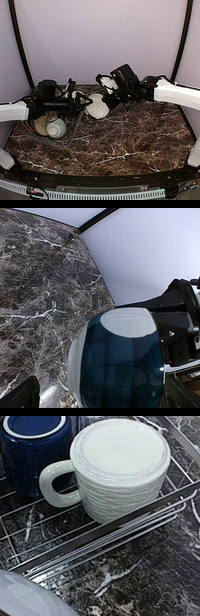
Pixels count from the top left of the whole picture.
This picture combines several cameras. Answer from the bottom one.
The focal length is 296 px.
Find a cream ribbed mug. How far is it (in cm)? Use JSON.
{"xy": [118, 468], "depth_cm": 26.7}
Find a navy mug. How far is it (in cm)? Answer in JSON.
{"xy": [33, 439], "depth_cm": 27.8}
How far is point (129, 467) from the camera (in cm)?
26.8
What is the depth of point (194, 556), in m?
0.359
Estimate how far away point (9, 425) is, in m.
0.283
